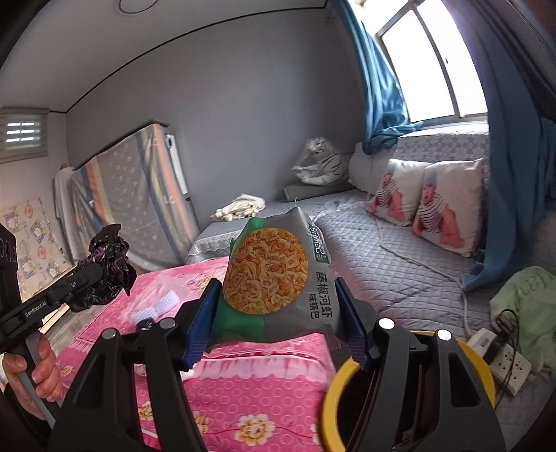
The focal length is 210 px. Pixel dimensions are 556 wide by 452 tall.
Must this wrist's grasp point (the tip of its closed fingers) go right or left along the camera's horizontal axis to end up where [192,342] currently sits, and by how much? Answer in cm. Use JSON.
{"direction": "left", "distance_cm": 3.5}

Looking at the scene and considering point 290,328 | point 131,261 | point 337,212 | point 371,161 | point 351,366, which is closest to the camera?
point 290,328

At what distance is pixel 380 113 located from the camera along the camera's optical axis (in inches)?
59.23

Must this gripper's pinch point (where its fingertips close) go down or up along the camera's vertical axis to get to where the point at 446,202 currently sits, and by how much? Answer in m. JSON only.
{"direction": "up", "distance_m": 0.132}

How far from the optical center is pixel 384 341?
0.207ft

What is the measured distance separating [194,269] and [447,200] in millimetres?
1053

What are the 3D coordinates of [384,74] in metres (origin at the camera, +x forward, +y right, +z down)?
(1.404, 0.967, -1.381)

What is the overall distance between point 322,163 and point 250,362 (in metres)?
2.08

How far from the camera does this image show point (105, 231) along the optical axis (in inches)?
8.89

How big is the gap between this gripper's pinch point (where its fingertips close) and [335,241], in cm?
91.1

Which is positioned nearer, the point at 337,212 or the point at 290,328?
the point at 290,328

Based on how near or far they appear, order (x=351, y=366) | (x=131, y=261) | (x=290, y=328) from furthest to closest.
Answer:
1. (x=131, y=261)
2. (x=351, y=366)
3. (x=290, y=328)

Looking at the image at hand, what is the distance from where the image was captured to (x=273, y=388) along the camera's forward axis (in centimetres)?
23.6

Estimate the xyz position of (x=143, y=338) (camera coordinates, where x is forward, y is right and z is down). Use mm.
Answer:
(64, -54, 45)

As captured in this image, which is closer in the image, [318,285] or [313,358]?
[318,285]

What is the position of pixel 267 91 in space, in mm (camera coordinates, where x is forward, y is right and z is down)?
(2111, -123, -1546)

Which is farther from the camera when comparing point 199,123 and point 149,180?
point 199,123

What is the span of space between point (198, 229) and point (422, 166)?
213.3 cm

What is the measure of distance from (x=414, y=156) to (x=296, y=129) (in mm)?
1466

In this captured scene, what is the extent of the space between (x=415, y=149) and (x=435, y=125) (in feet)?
1.58

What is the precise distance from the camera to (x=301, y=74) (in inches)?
80.98

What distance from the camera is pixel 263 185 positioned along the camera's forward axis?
2.39 metres

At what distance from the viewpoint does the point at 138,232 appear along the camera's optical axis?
1.95m

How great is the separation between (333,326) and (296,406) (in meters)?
0.23

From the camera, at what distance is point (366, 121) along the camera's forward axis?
4.972 ft

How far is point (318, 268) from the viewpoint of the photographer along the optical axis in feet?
0.34

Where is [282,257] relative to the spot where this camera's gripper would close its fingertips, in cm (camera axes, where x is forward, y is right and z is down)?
(-2.6, 0.1, -2.1)
